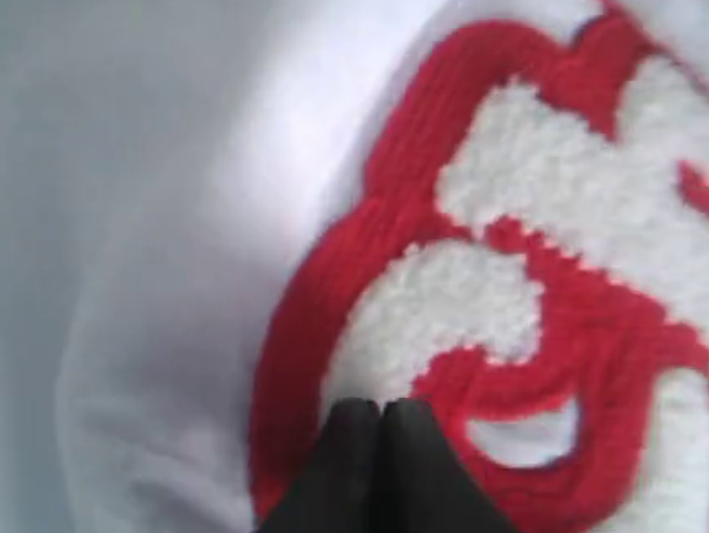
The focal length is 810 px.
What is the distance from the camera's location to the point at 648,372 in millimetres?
181

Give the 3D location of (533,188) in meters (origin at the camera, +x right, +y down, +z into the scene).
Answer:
(0.038, -0.016, 0.169)

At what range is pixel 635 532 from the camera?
0.18 metres

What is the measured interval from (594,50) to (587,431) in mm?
83

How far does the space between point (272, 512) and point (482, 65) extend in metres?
0.11

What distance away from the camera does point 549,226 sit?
17.2 centimetres

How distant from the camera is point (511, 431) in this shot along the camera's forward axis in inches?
6.60

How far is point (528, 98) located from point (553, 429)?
7.0 cm

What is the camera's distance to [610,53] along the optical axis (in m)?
0.18

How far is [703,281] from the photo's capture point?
0.19 meters

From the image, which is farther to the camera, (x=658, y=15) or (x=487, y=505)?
(x=658, y=15)

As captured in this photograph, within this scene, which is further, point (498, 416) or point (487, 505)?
point (498, 416)

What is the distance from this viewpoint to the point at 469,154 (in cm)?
16.4

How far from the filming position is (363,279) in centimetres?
15.5

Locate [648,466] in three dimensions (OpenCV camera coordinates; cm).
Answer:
(6.5, 4.4, 18.0)

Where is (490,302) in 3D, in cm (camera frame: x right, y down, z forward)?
(2.7, 0.7, 16.2)

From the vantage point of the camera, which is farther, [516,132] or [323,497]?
[516,132]

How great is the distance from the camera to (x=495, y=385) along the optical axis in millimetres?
165

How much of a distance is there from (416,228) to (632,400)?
6.4cm

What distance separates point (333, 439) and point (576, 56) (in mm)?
112

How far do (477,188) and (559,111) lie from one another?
2.7cm
